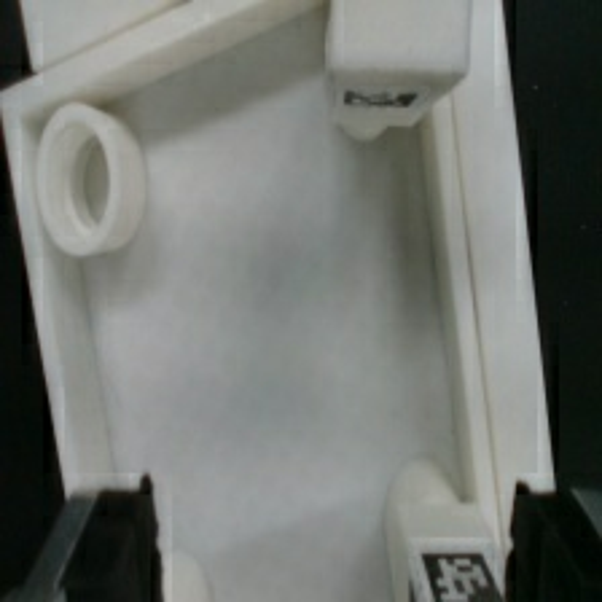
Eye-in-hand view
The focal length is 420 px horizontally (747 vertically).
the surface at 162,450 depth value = 7.6in.
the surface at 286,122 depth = 7.1in.
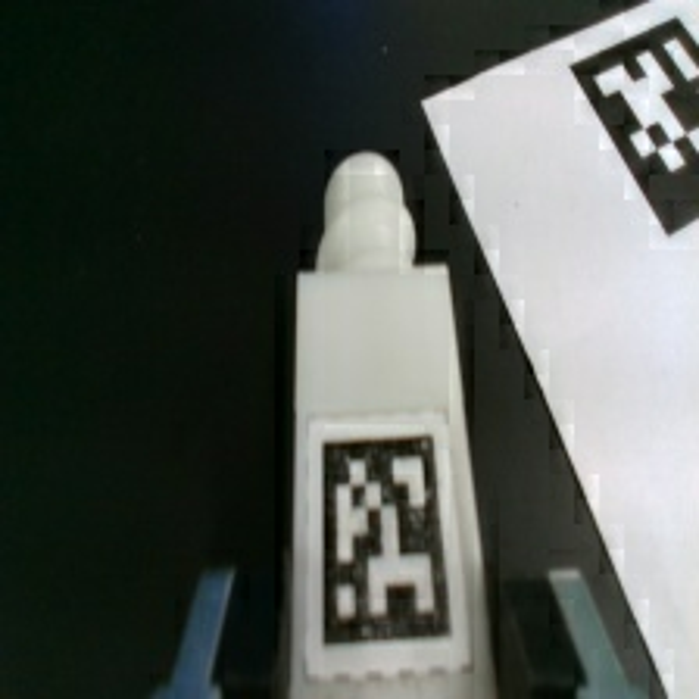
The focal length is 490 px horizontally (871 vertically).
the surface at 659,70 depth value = 6.7in.
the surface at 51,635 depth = 4.1in.
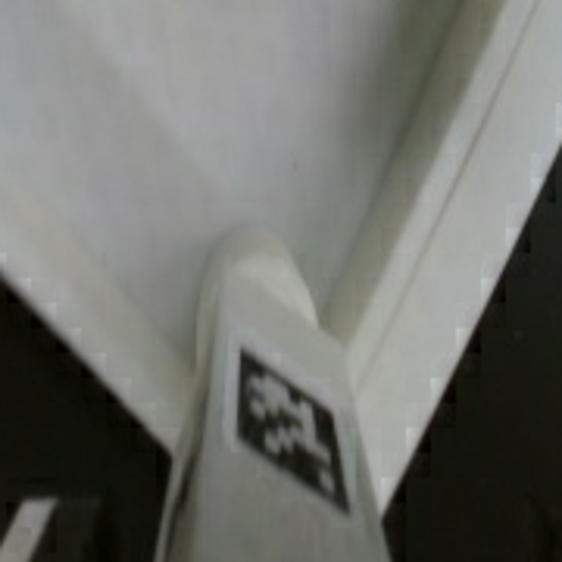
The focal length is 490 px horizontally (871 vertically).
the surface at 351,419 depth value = 4.0in.
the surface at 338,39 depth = 5.8in.
